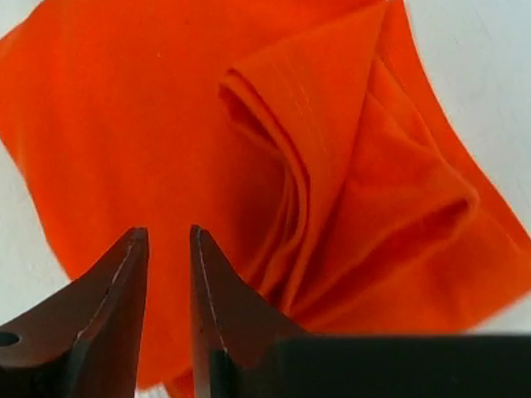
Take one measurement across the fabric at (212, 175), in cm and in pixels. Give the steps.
Real size ≈ 17.4 cm
Edge pixels: (59, 258), (421, 64)
Size in the image = √((421 - 59)² + (258 - 64)²) = 411 px
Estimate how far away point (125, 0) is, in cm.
23.0
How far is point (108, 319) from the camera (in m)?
0.085
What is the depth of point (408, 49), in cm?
22.9
